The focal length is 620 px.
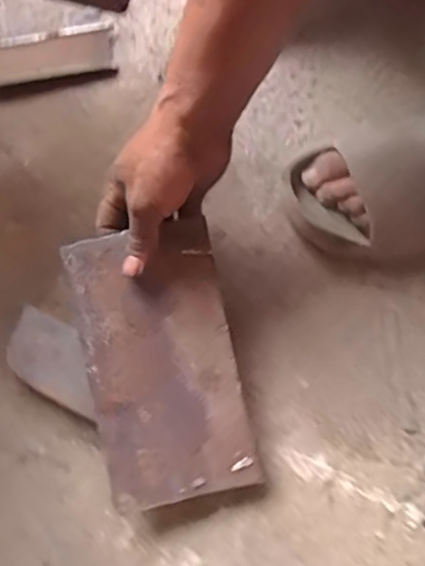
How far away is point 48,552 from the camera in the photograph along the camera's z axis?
513mm

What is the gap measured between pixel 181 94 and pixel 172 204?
0.254ft

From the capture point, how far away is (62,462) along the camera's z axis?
524mm

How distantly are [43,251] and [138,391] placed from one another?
0.540ft

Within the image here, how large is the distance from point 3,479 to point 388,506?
0.317 metres

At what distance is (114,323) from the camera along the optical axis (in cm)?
48.8

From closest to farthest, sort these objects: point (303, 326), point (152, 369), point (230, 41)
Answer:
point (230, 41), point (152, 369), point (303, 326)

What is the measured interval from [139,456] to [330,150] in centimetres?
30.1

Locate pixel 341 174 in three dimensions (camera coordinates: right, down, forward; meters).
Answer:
(0.111, -0.094, 0.533)

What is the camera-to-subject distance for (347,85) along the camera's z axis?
0.589 metres

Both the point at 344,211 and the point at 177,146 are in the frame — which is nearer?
the point at 177,146

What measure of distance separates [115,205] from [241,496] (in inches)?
10.09

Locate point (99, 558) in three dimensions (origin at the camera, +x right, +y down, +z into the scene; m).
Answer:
(-0.091, 0.221, 0.513)

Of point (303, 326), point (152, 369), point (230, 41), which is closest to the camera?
point (230, 41)

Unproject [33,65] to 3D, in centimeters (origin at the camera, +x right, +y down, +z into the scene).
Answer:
(-17.4, -21.2, 59.4)

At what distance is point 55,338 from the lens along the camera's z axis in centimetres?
51.0

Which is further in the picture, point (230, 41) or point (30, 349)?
point (30, 349)

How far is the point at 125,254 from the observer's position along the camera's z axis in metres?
0.481

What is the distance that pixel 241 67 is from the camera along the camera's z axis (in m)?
0.406

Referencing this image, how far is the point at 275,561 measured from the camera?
507 millimetres

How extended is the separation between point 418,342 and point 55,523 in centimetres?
33.7

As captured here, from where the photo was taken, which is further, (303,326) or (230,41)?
(303,326)

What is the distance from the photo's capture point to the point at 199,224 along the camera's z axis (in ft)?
1.601
